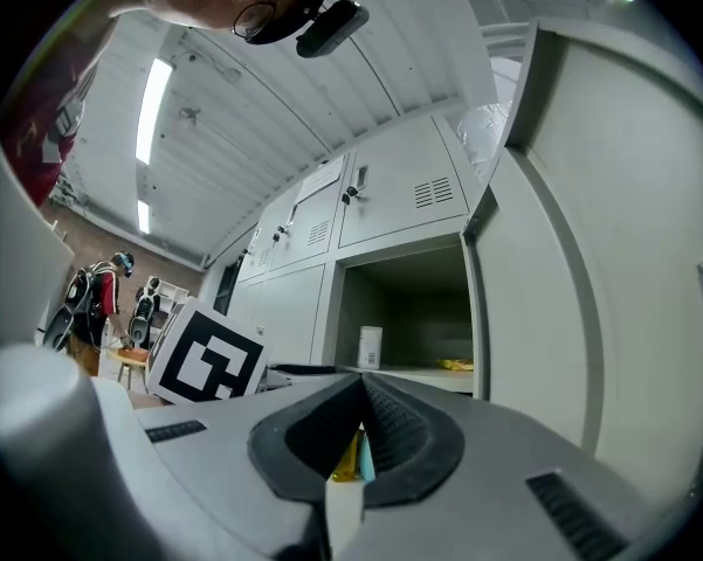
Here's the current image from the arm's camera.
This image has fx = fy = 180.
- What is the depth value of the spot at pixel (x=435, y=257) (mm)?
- ~351 millimetres
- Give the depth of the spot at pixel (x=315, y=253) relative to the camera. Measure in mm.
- ~431 millimetres
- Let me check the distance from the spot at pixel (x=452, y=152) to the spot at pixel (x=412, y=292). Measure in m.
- ~0.439 metres
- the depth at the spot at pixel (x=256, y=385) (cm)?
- ~10.0 centimetres
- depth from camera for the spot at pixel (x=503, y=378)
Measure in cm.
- ~12.7 centimetres
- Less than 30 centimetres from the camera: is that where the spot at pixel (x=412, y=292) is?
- nope
